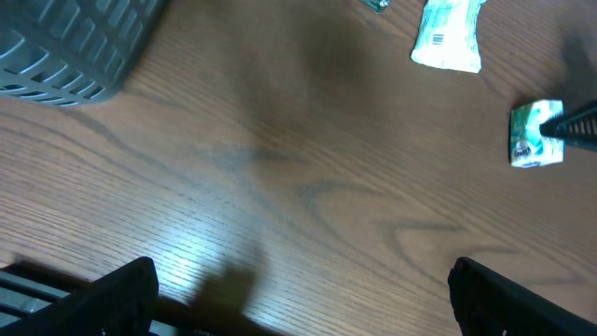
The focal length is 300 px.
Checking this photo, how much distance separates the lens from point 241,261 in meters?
0.32

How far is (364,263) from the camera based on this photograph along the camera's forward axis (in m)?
0.35

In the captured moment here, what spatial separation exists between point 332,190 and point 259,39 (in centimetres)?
18.8

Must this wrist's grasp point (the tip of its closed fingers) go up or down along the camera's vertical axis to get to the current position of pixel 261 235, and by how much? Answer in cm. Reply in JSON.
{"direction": "down", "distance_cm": 3.9}

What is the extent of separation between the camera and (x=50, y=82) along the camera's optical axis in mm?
196

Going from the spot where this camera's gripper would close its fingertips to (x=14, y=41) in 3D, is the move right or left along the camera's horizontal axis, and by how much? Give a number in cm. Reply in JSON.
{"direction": "left", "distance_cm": 13.9}

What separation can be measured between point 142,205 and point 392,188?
27.6 cm

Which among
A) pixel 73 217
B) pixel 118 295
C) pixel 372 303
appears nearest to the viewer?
pixel 118 295

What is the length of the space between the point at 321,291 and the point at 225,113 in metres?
0.22

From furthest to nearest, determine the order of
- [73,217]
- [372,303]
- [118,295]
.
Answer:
[372,303]
[73,217]
[118,295]

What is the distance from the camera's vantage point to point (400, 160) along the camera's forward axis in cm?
36.6

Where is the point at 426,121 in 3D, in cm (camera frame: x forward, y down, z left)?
(37.6, -5.9, -15.7)

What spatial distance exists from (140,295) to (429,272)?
35.9cm

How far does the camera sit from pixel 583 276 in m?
0.41

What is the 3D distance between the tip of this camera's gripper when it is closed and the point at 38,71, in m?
0.20

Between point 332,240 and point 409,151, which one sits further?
point 409,151

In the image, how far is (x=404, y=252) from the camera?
0.36m

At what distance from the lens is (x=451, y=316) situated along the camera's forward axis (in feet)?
1.22

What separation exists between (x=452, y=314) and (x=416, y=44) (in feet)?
1.10

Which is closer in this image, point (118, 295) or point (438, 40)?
point (118, 295)

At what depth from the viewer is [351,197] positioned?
1.152 ft

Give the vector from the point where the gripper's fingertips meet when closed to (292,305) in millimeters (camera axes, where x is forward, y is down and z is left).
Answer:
(236, 116, 8)

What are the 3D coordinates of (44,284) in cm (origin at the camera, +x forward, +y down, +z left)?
(27.7, 10.7, 23.7)

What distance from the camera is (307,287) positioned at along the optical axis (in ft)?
1.10

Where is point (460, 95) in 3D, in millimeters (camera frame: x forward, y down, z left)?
(388, -94, -206)

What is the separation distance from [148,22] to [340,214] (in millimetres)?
278

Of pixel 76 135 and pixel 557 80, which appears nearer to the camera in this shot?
pixel 76 135
